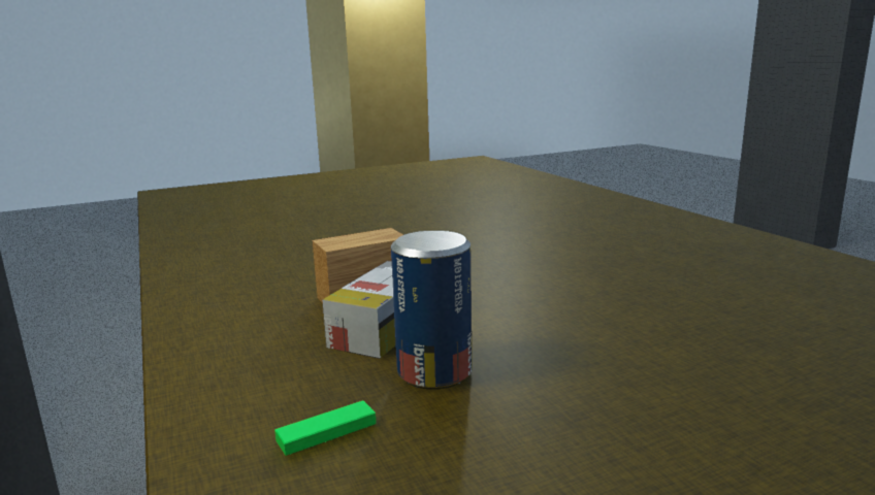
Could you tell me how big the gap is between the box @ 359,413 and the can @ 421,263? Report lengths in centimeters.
5.0
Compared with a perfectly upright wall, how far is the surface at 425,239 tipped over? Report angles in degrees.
90
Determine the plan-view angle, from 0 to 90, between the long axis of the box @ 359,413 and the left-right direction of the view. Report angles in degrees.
32
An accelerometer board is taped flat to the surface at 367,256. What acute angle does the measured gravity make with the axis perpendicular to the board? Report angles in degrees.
90
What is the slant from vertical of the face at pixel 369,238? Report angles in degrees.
89
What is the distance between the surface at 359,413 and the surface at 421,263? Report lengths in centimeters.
12.3
